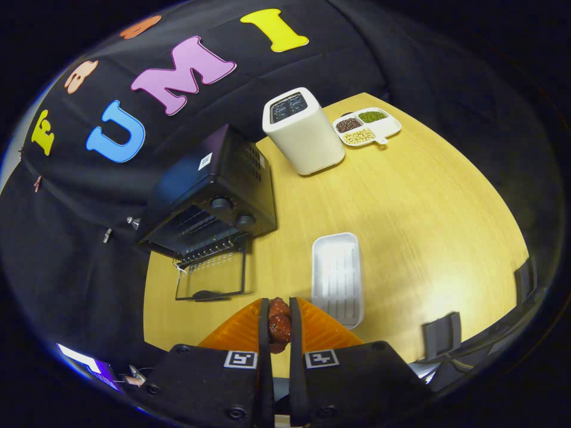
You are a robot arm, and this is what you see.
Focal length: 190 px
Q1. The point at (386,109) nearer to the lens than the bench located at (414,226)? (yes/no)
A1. No.

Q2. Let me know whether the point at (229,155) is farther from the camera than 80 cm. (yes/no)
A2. No.

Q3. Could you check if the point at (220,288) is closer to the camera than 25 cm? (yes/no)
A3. No.

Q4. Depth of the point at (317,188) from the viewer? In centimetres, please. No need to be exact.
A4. The point at (317,188) sits about 41 cm away.

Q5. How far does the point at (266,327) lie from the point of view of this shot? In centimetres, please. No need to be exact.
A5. Roughly 9 cm from the viewpoint.

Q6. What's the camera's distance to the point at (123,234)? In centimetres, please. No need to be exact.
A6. It's about 85 cm away.

